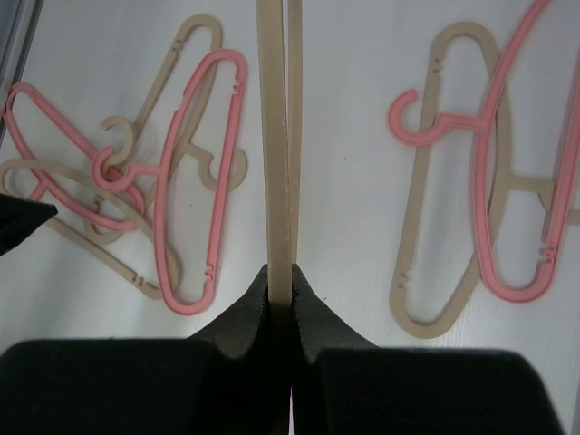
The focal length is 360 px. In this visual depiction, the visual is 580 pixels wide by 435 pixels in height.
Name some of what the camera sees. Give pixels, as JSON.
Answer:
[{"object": "beige hanger", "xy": [279, 136]}]

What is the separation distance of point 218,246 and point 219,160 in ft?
0.43

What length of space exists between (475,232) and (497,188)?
0.06 m

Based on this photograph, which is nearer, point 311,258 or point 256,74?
point 311,258

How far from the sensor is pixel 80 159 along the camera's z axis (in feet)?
2.04

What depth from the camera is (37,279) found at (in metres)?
0.61

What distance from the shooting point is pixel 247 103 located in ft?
1.80

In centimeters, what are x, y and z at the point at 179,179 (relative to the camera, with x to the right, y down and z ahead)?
(-17.5, -6.4, 56.3)

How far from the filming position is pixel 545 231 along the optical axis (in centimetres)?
42.3

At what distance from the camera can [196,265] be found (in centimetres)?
53.7

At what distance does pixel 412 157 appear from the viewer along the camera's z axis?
0.47 metres

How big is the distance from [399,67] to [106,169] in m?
0.48

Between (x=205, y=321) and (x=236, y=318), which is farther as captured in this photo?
(x=205, y=321)

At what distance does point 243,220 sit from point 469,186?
1.022ft

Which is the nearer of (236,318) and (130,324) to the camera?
(236,318)

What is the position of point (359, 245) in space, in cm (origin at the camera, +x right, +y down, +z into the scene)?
(9.3, 3.3, 47.9)

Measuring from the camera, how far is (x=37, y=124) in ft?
2.16

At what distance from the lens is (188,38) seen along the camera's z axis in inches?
23.43
